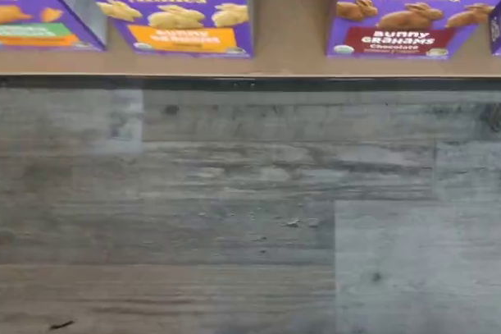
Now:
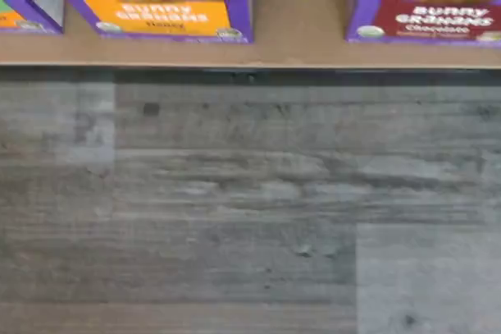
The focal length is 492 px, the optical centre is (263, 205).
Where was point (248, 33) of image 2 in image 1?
[249, 50]
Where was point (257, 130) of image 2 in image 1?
[255, 126]
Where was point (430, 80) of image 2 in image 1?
[394, 86]
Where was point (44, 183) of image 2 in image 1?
[84, 168]
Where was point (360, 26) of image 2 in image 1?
[335, 45]
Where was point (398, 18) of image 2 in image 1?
[363, 39]
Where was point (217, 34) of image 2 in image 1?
[226, 51]
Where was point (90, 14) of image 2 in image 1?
[130, 36]
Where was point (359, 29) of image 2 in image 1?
[335, 48]
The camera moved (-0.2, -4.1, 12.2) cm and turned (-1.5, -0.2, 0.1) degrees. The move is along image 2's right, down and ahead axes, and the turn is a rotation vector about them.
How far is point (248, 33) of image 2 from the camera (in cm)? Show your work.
Same point in image 1: (249, 50)
Lens distortion: small
With the camera's turn undone = (249, 50) rotated by (1.5, 0.2, -0.1) degrees = (250, 36)
Parallax in y = 36 - 33 = 3 px, too small to triangulate
Estimated depth ≈ 41.8 cm
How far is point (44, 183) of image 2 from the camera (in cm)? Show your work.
Same point in image 1: (84, 168)
Lens distortion: small
With the camera's turn undone = (84, 168) rotated by (1.5, 0.2, -0.1) degrees = (85, 155)
Parallax in x = 85 - 44 = 41 px
Pixels from centre = 85 - 263 = -178 px
Depth = (focal length * move right - pixels from centre * move ahead) / parallax = (492 * (-0.2) - (-178) * 12.2) / 41 = (-98.4 - (-2171.6)) / 41 = 2073.2 / 41 = 50.6 cm
